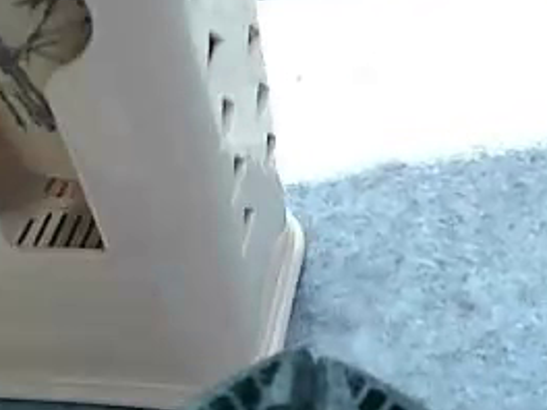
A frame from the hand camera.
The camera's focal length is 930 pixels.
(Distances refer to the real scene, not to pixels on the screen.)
The distance from pixel (454, 232) to pixel (297, 309) is 52 mm.
Measured point to point, pixel (7, 355) and pixel (102, 183) are 83 mm apart.
Seen from the camera, pixel (7, 355) lies at a depth of 236 mm.
The camera sees pixel (185, 353) at a depth of 220 mm.
In terms of distance to the camera, between pixel (19, 166) and pixel (272, 330) the larger belongs to pixel (272, 330).
Relative to the camera, pixel (102, 183) sits at a depth of 172 mm.
In camera coordinates, pixel (454, 232) has a depth of 271 mm.
